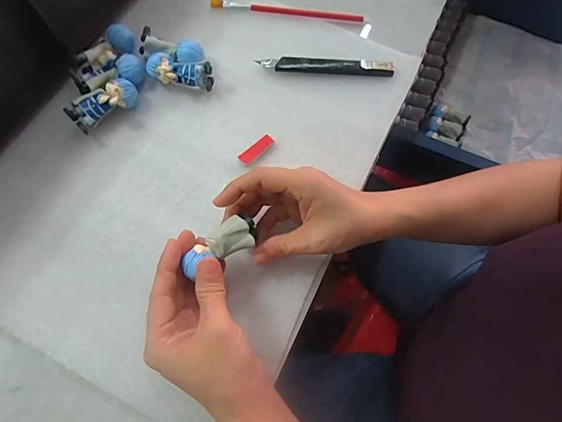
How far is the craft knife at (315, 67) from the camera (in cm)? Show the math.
Edges: (256, 63), (394, 69)
True size parallel to the image plane: about 14.2 cm
Size in the image = sqrt((394 - 256)^2 + (69 - 63)^2) = 138 px
Focal length: about 380 px
Depth = focal length * true size / size in the image = 380 * 14.2 / 138 = 39.1 cm
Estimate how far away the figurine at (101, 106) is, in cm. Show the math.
Edges: (72, 121), (134, 85)
True size parallel to the image plane: about 6.8 cm
Size in the image = sqrt((134 - 72)^2 + (121 - 85)^2) = 72 px
Depth = focal length * true size / size in the image = 380 * 6.8 / 72 = 35.9 cm
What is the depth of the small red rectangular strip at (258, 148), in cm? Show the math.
Edges: (241, 162), (272, 137)
True size parallel to the image plane: about 3.8 cm
Size in the image = sqrt((272 - 241)^2 + (162 - 137)^2) = 40 px
Depth = focal length * true size / size in the image = 380 * 3.8 / 40 = 36.1 cm
